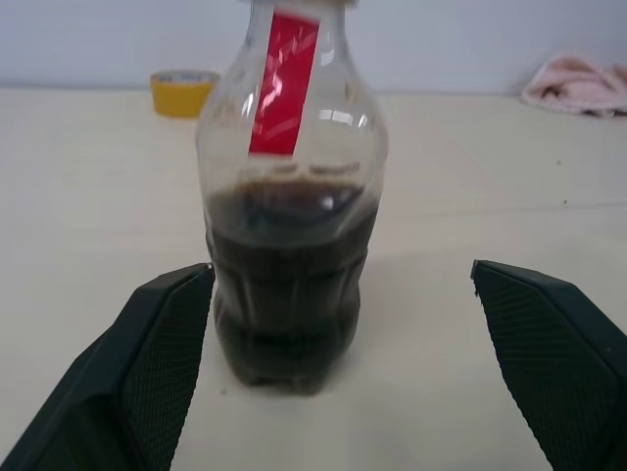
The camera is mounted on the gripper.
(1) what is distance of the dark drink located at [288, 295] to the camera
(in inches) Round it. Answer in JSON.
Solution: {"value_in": 5}
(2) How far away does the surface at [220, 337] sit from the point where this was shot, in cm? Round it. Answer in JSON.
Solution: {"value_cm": 15}
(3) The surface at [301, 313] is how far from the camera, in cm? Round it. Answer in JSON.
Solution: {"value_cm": 14}
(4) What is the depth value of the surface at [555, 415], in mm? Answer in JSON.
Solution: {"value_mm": 70}
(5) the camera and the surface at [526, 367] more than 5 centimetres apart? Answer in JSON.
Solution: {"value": true}
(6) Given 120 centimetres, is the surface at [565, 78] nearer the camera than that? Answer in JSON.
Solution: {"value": true}
